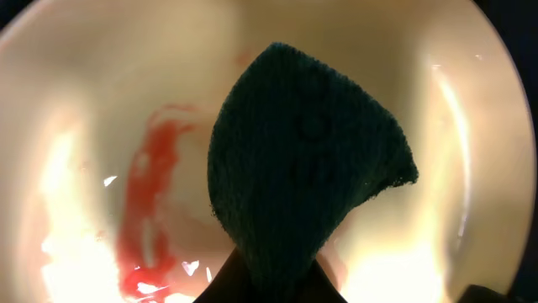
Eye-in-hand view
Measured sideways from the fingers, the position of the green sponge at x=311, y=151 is 0.01 m right.
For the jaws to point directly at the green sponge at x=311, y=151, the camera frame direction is up.
